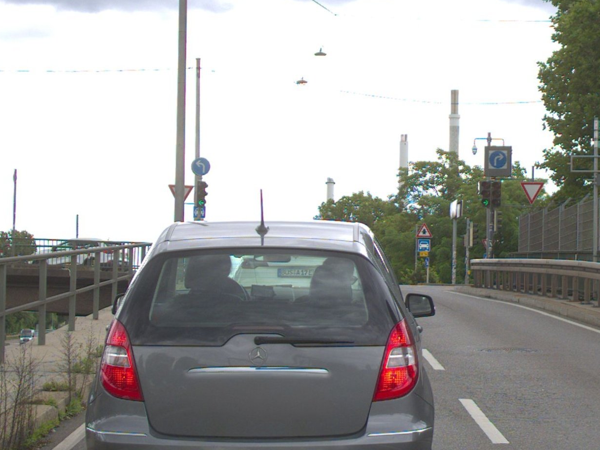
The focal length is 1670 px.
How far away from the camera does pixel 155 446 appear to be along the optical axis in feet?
26.0

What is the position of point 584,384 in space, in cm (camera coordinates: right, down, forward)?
(280, 155, 1635)

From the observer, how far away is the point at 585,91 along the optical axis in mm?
42324

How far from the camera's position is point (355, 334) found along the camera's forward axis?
8395mm

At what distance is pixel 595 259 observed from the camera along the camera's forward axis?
35.6 m

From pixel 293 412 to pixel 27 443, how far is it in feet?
10.6

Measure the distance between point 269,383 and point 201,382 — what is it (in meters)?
0.34

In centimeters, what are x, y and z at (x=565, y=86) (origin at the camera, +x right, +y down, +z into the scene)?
(682, -355, 4297)

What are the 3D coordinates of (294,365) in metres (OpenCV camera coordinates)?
(-0.03, 0.66, 7.91)

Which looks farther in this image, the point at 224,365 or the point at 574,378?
the point at 574,378

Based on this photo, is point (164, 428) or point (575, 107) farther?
point (575, 107)

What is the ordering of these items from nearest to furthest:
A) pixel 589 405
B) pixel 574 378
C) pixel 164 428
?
pixel 164 428 < pixel 589 405 < pixel 574 378

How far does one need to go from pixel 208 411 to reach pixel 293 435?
1.45 feet

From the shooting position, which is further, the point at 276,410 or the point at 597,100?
the point at 597,100

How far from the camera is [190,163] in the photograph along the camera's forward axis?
5447cm

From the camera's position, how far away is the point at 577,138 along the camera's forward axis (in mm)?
41399

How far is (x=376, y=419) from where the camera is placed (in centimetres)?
791

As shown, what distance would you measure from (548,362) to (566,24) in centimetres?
1799

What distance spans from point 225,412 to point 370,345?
76 centimetres

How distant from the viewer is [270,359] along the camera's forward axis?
7916mm

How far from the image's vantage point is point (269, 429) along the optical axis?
310 inches

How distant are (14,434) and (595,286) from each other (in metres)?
26.7

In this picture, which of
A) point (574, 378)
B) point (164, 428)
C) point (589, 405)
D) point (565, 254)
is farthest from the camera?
point (565, 254)
